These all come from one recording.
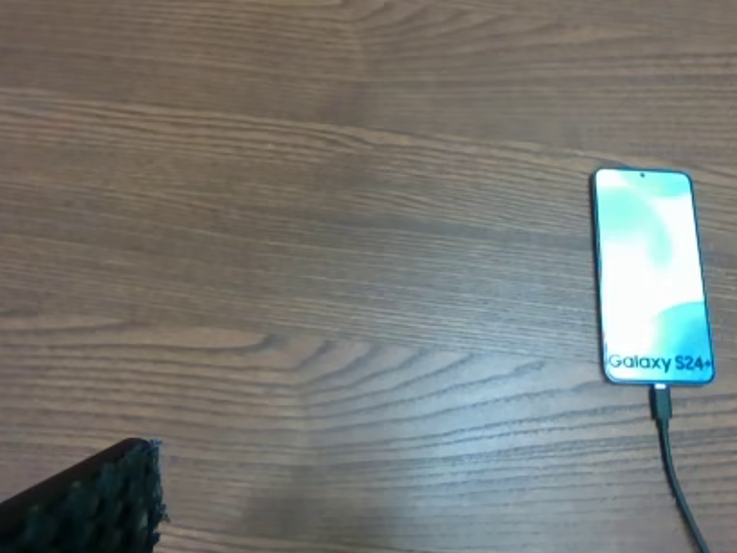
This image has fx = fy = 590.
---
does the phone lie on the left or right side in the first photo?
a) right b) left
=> a
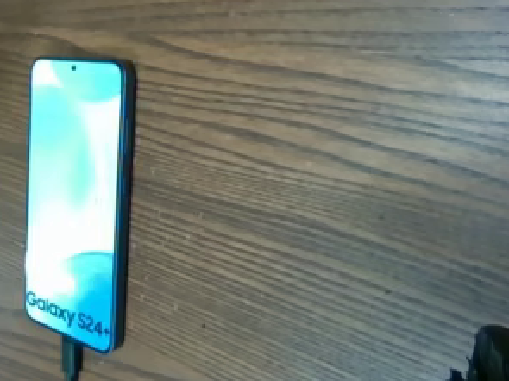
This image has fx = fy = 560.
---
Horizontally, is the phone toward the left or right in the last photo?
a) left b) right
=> a
